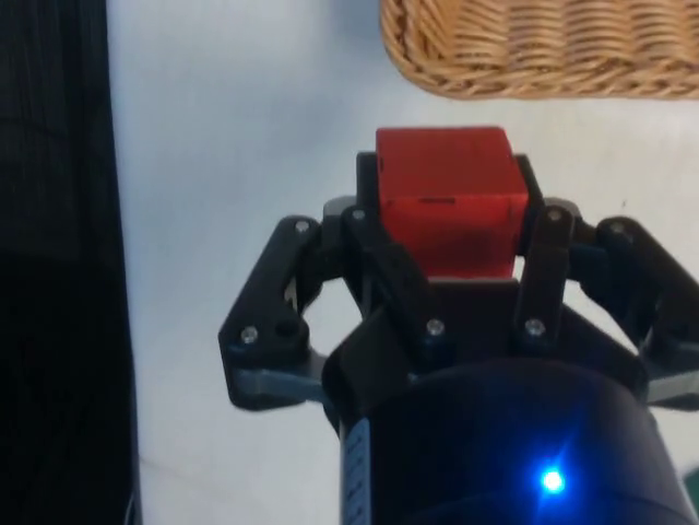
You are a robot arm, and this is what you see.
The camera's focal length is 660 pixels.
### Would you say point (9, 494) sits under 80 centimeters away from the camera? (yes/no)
No

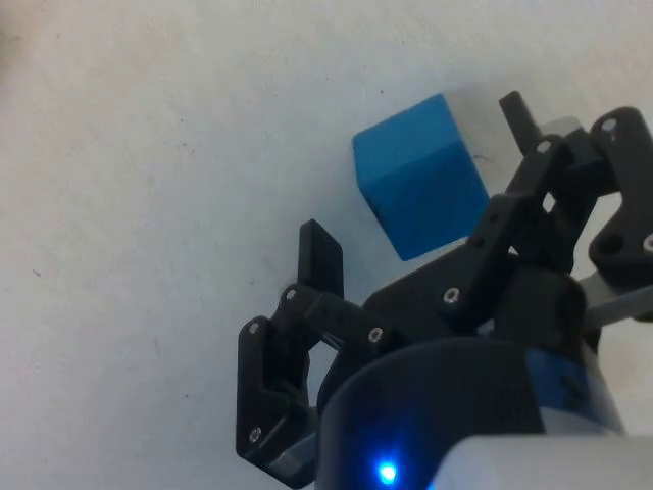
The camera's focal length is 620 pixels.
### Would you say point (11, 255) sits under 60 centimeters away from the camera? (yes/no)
Yes

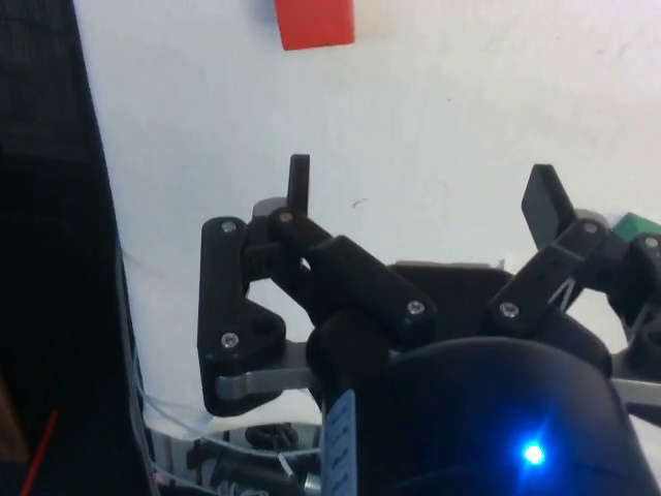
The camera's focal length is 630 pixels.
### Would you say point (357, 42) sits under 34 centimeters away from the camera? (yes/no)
No

